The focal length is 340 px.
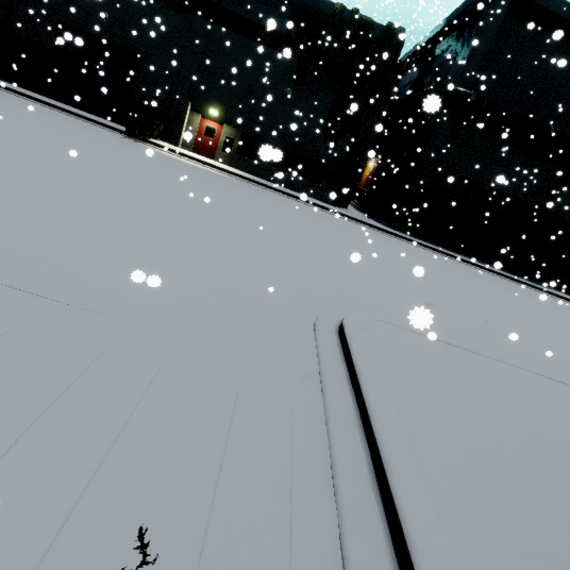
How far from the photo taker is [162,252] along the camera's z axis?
20.5ft

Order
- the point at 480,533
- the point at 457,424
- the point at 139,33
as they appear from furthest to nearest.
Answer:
the point at 139,33 > the point at 457,424 > the point at 480,533

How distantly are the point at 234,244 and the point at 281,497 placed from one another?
20.3 ft

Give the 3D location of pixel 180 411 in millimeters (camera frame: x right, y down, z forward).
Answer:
(-926, 1114, 3159)

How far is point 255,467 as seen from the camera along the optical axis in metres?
2.91

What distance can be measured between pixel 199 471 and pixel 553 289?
99.0 feet

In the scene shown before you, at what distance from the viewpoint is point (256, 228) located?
34.5 ft

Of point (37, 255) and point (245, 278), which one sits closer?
point (37, 255)

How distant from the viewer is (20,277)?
414 cm

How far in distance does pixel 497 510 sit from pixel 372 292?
589 cm

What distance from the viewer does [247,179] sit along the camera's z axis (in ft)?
66.7

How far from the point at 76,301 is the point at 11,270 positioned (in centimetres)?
91

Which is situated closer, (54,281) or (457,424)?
(457,424)

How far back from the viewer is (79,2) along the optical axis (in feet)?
63.2

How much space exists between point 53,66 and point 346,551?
27870mm

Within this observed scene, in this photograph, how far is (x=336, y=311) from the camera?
641 cm

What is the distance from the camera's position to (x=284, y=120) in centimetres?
2125

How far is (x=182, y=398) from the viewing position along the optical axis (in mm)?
3303

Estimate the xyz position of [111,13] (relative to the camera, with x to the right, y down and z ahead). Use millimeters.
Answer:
(-10126, -15921, 19393)

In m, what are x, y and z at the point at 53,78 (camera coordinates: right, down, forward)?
(-14.32, -12.90, 21.01)

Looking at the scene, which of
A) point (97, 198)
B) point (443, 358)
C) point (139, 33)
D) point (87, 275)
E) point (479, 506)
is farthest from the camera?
point (139, 33)

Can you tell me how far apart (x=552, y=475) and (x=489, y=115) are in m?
22.7
